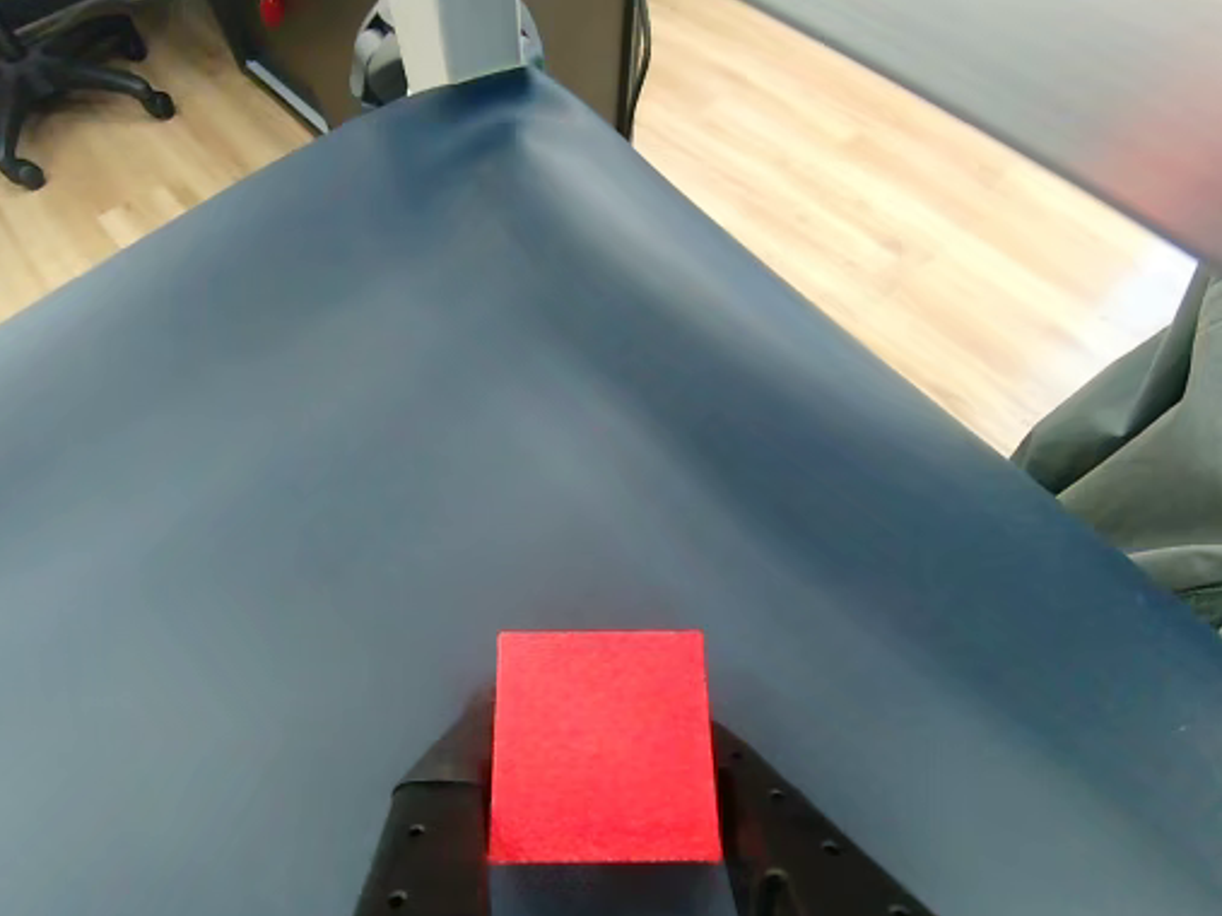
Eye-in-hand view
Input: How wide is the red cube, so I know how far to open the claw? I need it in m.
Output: Roughly 0.042 m
